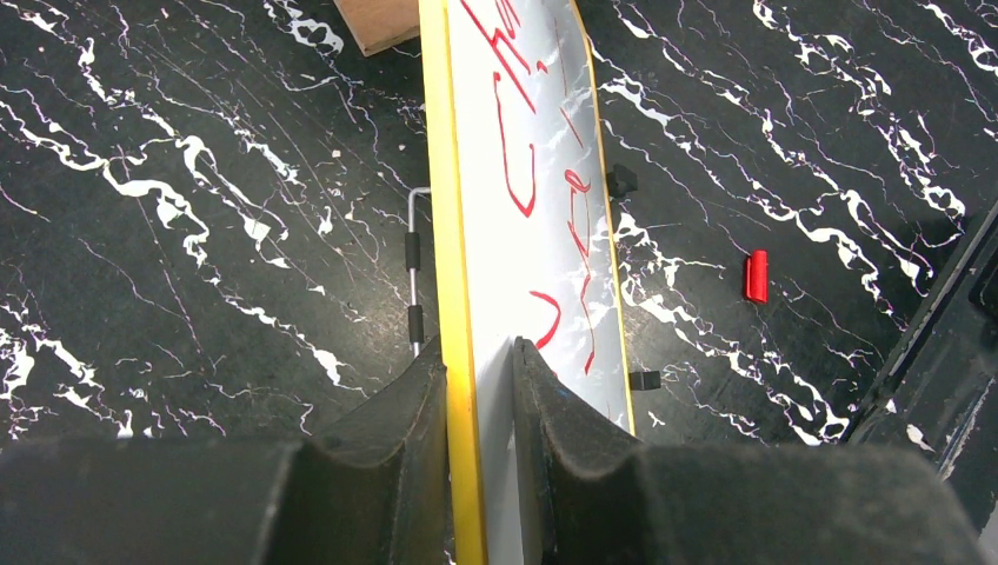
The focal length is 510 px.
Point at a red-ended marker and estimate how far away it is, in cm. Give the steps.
Location: (757, 265)
Edges: (756, 251), (756, 301)
Apparent span = 301 - 251 = 50 px
True span ~ 4.1 cm
Depth = focal length * true span / apparent span = 510 * 4.1 / 50 = 41.8 cm
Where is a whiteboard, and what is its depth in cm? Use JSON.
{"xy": [538, 241], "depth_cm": 18.6}
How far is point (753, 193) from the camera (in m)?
0.423
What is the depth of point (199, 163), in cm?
36.5
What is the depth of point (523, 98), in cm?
19.1
